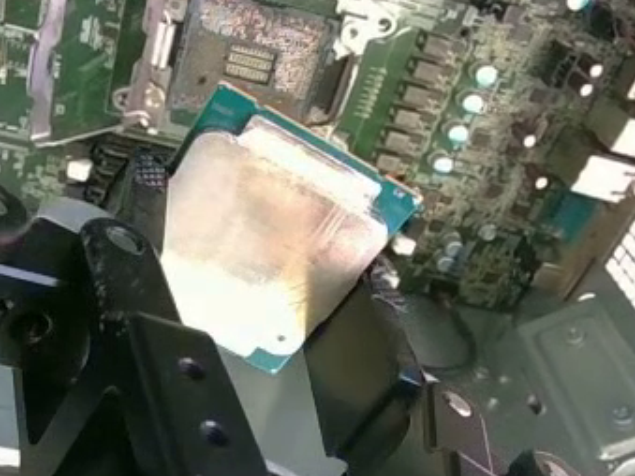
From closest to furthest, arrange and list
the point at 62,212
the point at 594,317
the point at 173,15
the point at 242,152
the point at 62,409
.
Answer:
the point at 62,409, the point at 62,212, the point at 242,152, the point at 173,15, the point at 594,317

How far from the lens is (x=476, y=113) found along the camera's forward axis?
0.329m

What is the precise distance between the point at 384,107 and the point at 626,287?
0.121 metres

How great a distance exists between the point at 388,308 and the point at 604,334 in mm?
194

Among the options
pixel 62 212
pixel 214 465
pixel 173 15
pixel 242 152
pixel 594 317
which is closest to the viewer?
pixel 214 465

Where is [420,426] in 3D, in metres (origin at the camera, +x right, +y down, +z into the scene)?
(0.015, 0.028, 0.113)

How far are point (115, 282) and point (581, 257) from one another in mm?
285

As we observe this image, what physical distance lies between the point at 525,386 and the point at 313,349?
185 millimetres

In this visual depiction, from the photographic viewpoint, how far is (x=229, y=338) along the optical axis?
0.150 metres

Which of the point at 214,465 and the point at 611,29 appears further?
the point at 611,29

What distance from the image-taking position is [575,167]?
0.322m

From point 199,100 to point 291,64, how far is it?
0.040m

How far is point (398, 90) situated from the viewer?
31.9 centimetres

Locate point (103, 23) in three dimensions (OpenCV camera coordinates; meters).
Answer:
(-0.084, -0.085, 0.290)

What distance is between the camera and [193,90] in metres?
0.306

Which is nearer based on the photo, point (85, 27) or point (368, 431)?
point (368, 431)

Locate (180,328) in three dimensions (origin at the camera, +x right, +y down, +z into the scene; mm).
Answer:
(-17, 11, 90)

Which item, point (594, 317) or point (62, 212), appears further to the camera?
point (594, 317)

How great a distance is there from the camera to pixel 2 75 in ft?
0.969

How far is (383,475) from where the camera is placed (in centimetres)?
11.0

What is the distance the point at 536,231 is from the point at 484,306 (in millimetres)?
46

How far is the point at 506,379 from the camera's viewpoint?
1.069 feet

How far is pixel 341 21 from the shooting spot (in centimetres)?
30.0
